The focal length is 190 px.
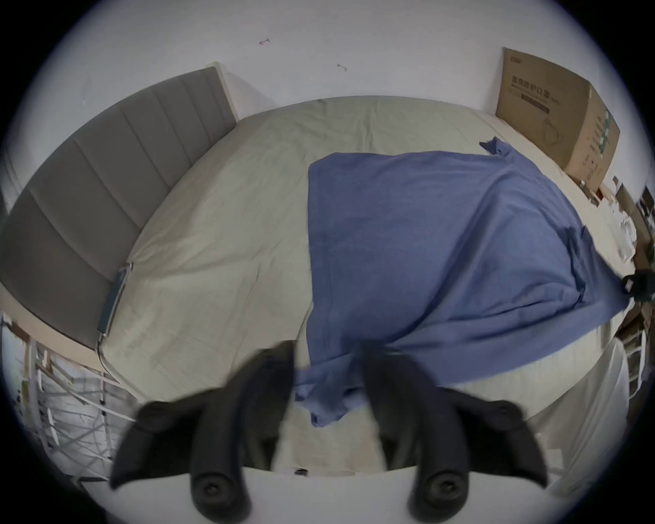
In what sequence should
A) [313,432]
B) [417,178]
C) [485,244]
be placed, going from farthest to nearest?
[417,178]
[485,244]
[313,432]

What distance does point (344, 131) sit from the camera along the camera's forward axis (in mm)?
414

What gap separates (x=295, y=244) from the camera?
0.765 ft

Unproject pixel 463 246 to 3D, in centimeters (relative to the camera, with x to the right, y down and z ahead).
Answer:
(16.1, -2.0, 19.4)

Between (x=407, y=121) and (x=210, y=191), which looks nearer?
(x=210, y=191)

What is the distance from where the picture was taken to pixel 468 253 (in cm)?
18.7

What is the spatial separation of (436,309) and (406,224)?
110mm

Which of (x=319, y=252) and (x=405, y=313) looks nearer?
(x=405, y=313)

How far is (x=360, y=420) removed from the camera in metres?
0.124

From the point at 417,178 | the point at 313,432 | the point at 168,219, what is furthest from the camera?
the point at 168,219

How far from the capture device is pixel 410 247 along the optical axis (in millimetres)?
201

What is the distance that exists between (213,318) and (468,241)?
316 mm

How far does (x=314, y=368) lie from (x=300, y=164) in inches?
13.34

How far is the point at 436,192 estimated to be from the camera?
0.248 metres

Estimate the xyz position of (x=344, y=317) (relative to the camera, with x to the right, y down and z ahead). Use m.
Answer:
(0.016, 0.051, 0.178)

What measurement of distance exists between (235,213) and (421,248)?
0.278 m

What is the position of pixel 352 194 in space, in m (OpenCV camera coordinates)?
(0.035, -0.098, 0.266)

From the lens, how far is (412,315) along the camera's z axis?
0.161m

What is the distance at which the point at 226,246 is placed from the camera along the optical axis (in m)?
0.249

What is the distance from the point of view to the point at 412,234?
211mm

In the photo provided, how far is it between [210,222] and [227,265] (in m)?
0.114

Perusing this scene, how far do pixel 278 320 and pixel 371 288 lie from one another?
0.097 meters
